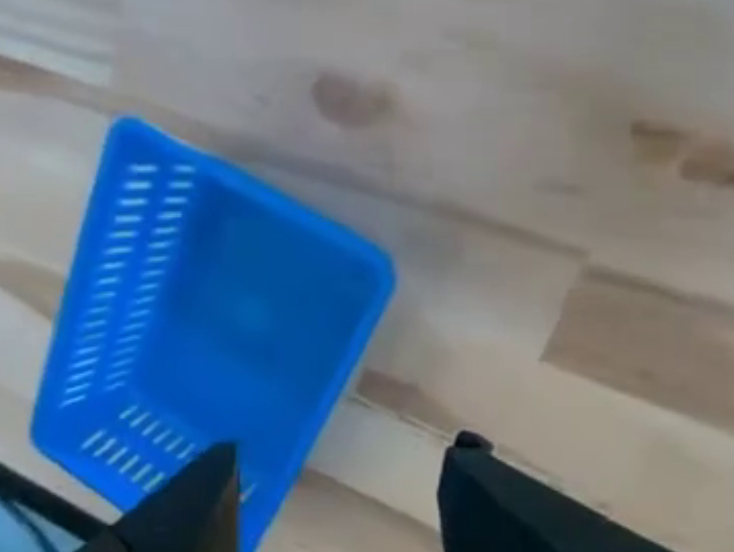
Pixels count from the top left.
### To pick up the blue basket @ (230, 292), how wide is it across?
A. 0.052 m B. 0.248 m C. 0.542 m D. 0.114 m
D

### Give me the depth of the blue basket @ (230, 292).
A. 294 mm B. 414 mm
A

